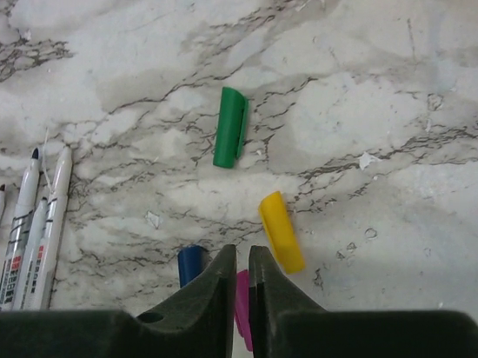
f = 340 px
Q1. If the blue cap near [191, 256] and the yellow cap near [276, 222] got mixed up and traded places, where would the blue cap near [191, 256] sit relative to the yellow cap near [276, 222] afterward, left or right?
A1. Right

Q2. If you spun the picture half a turn, which of the blue cap near [191, 256] or the green cap near [229, 135] would sit higher in the frame?
A2. The blue cap

Q3. If a detector's box for the blue cap near [191, 256] landed squarely on the yellow cap near [276, 222], is the box displaced to the right or left of where it belongs?
A3. Right

